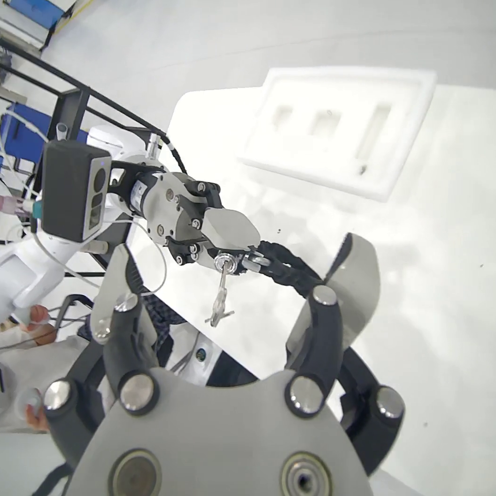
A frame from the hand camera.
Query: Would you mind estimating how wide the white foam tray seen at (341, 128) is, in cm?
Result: 21.6 centimetres
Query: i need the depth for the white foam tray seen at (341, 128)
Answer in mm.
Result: 386 millimetres
